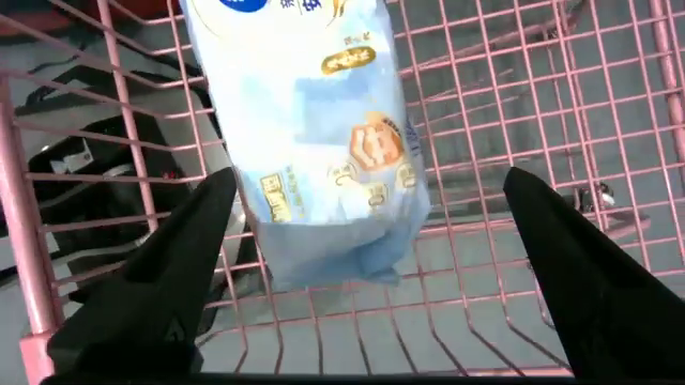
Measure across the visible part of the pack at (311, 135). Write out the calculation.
Actual size ~ 7.1 cm
Opposite edges: (229, 155), (405, 113)
Size in pixels = sqrt((405 - 229)**2 + (155 - 113)**2) = 181 px
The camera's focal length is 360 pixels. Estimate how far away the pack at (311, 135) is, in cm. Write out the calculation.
Depth = focal length * actual size / size in pixels = 360 * 7.1 / 181 = 14.1 cm
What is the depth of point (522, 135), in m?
0.795
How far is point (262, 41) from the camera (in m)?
0.138
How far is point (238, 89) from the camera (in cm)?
13.9
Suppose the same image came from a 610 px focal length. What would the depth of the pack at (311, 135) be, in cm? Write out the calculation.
Depth = focal length * actual size / size in pixels = 610 * 7.1 / 181 = 23.9 cm
